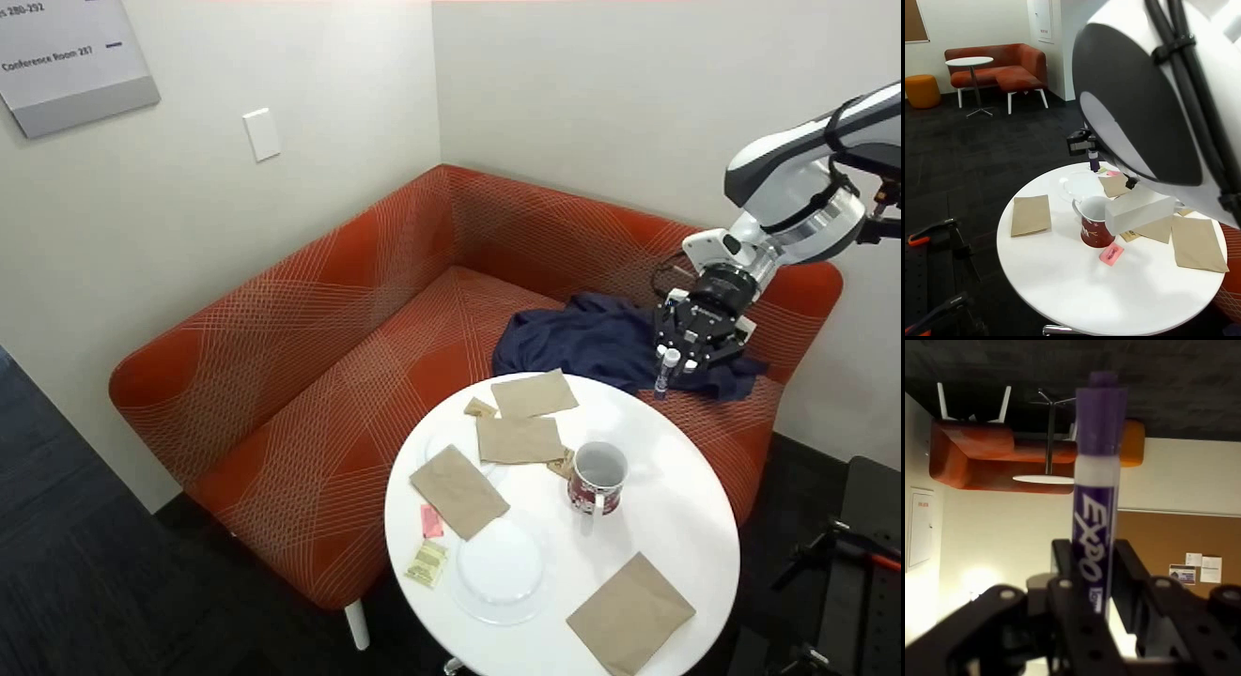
Estimate the camera's range to the point at <955, 456>. Use m. Round it.
3.8 meters.
Let me know the depth of the point at <1190, 560>. Use m. Round it.
4.7 meters.
Please verify whether the lens is less than 0.2 meters from the marker near <1096, 492>. Answer yes or no.
Yes.
Along the viewing direction, how far away is the point at <1229, 371>, in m? Round it.
2.9 meters.
